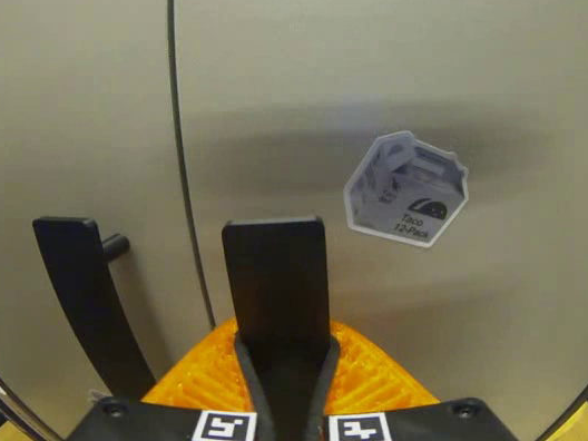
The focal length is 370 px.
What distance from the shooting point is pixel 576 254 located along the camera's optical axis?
13.7 cm

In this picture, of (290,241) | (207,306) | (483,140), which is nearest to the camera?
(290,241)

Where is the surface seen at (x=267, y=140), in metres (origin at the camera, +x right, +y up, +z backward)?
(-0.010, 0.034, -0.131)

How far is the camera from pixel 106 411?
0.066m

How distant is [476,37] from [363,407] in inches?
5.81

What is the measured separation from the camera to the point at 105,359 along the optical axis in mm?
129

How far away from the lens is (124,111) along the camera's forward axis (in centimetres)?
13.2

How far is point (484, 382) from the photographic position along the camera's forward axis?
0.555 feet

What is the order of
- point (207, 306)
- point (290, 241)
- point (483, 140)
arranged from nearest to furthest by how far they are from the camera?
point (290, 241)
point (483, 140)
point (207, 306)

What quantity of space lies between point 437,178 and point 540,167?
1.96 inches

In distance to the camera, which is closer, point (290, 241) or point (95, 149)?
point (290, 241)

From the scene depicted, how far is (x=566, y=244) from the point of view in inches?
5.33

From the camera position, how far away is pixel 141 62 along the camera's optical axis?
12.4 cm

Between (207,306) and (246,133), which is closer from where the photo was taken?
(246,133)

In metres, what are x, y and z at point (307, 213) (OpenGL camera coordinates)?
(0.005, 0.003, -0.140)

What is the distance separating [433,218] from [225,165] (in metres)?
0.087

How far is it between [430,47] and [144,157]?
0.415ft

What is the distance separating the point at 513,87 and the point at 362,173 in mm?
76

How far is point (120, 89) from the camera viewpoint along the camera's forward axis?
12.9 centimetres

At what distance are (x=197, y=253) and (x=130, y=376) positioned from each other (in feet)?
0.240

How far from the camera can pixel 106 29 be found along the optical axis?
0.120 meters

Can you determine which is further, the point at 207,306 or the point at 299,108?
the point at 207,306

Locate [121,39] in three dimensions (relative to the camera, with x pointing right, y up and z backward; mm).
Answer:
(-75, 85, -121)
